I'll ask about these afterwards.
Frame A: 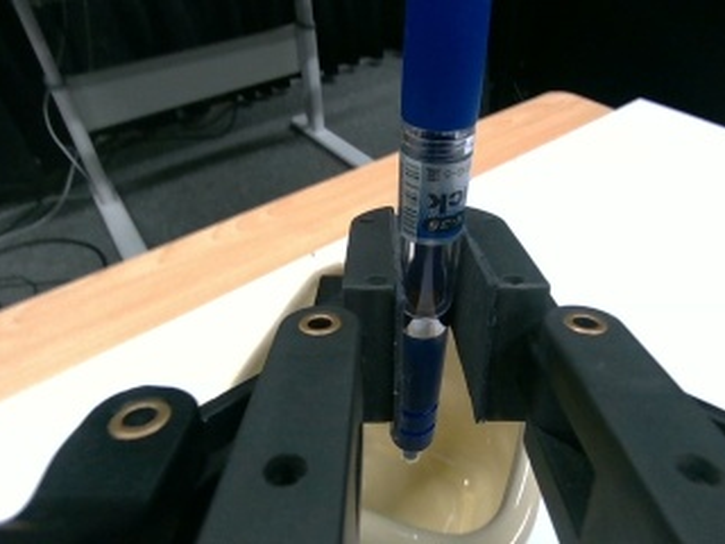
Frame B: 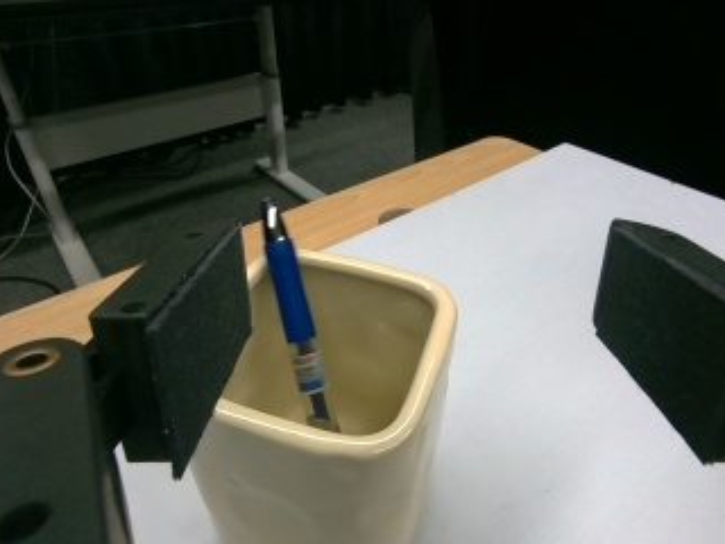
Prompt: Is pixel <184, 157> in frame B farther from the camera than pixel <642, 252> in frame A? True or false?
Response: true

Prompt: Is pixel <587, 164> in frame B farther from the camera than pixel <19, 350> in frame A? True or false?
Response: true

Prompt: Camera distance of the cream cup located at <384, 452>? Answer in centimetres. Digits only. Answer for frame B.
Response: 12.8

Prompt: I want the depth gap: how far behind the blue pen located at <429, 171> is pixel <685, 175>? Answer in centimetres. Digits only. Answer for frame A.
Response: 31.1

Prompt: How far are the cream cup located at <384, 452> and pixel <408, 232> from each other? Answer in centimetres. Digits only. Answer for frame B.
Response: 29.8

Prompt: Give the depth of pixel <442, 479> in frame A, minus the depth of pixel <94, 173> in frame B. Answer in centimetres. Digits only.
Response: -169.2

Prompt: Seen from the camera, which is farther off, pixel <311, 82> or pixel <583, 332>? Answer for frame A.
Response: pixel <311, 82>

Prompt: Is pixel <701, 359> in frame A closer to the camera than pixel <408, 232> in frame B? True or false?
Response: true

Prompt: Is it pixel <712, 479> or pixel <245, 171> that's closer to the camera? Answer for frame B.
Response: pixel <712, 479>

